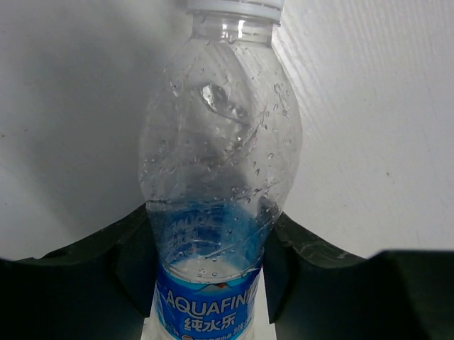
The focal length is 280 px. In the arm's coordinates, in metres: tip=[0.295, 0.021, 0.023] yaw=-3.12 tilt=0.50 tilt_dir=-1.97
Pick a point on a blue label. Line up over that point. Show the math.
Blue label: pixel (194, 311)
Going straight down, the gripper lands at: (211, 203)
Error right in the image ~ -0.016 m
Error up in the image ~ -0.009 m
Image right, in the arm's axes = (cos(yaw), sin(yaw)) = (cos(-3.12), sin(-3.12)) = (-1.000, -0.022)
Image up, in the arm's axes = (-sin(yaw), cos(yaw)) = (0.022, -1.000)
Move = error right * image right + error up * image up = -0.016 * (-1.000, -0.022) + (-0.009) * (0.022, -1.000) = (0.016, 0.009) m
Goal = tip + move = (0.295, 0.021) + (0.016, 0.009) = (0.311, 0.030) m
Length of the move = sqrt(0.016**2 + 0.009**2) = 0.018 m
Lined up before moving (within 0.02 m)? 0.018 < 0.02, so yes
